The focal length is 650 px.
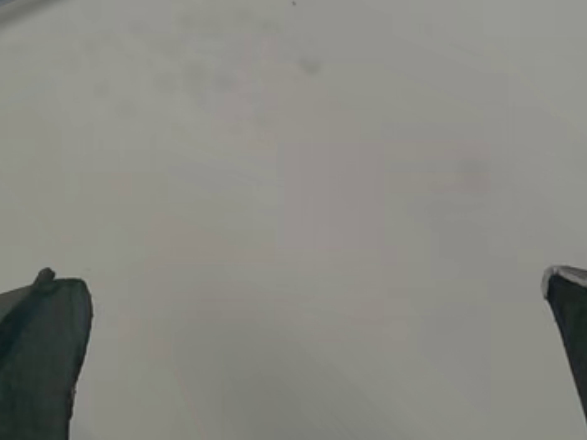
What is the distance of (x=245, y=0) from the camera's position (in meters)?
0.204

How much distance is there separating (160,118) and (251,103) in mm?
26

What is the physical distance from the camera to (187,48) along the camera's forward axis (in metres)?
0.190

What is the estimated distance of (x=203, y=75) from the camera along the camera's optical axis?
7.34 inches

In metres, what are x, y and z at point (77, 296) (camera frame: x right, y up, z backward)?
(-0.032, -0.011, -0.095)

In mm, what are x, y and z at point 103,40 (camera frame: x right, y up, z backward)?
(-55, 52, -186)

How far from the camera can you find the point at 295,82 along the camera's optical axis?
7.52 inches

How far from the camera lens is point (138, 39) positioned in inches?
7.44

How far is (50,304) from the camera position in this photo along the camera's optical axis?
0.273 feet

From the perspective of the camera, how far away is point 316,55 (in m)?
0.197

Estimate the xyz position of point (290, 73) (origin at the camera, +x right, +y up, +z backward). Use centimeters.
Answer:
(-0.1, 4.3, -19.2)

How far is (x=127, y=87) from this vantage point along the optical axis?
0.588 feet

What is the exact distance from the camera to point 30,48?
0.180 metres
